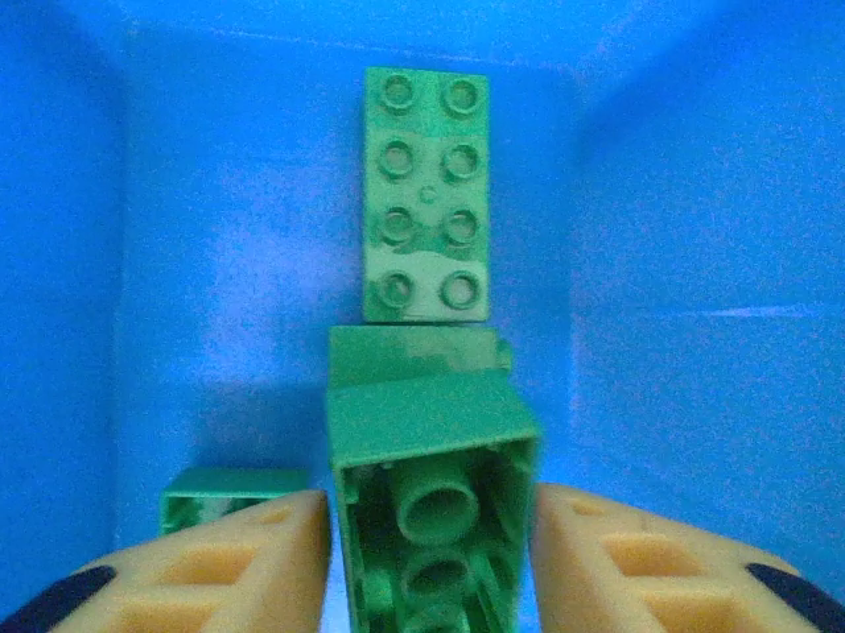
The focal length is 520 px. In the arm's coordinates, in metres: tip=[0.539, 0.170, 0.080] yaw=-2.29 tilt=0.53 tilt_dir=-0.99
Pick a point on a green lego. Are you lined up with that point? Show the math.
Green lego: at (429, 442)
Spot straight below the gripper: (430, 512)
Error right in the image ~ -0.002 m
Error up in the image ~ 0.016 m
Image right, in the arm's axes = (cos(yaw), sin(yaw)) = (cos(-2.29), sin(-2.29)) = (-0.659, -0.752)
Image up, in the arm's axes = (-sin(yaw), cos(yaw)) = (0.752, -0.659)
Move = error right * image right + error up * image up = -0.002 * (-0.659, -0.752) + 0.016 * (0.752, -0.659) = (0.013, -0.009) m
New position = tip + move = (0.539, 0.170) + (0.013, -0.009) = (0.552, 0.161) m
Distance to move = sqrt(0.013**2 + (-0.009)**2) = 0.016 m
Lined up (within 0.02 m)? 0.016 < 0.02, so yes
